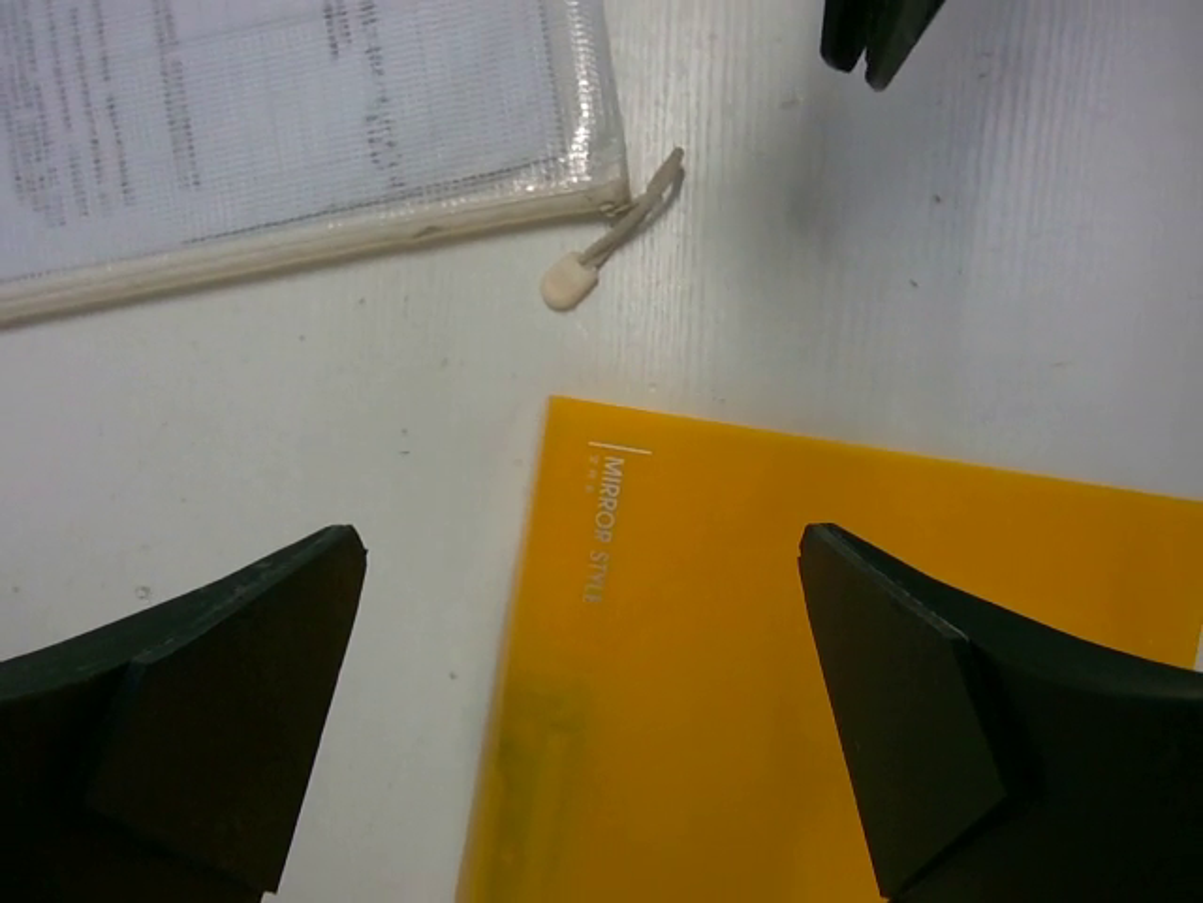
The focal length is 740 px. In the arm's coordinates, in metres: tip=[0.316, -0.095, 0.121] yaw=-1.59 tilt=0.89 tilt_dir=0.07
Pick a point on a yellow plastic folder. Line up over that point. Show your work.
Yellow plastic folder: pixel (662, 766)
Spot straight below the gripper: (631, 506)
Gap right in the image ≈ 0.010 m
Gap up in the image ≈ -0.097 m
Image right, in the arm's axes = (cos(yaw), sin(yaw)) = (cos(-1.59), sin(-1.59)) = (-0.019, -1.000)
Image up, in the arm's axes = (-sin(yaw), cos(yaw)) = (1.000, -0.019)
Move = gap right × image right + gap up × image up = 0.010 × (-0.019, -1.000) + (-0.097) × (1.000, -0.019) = (-0.097, -0.008) m
Target = tip + move = (0.316, -0.095) + (-0.097, -0.008) = (0.219, -0.103) m
Length of the move = √((-0.097)² + (-0.008)²) = 0.097 m
Lined up already (within 0.02 m)? 0.097 ≥ 0.02, so no
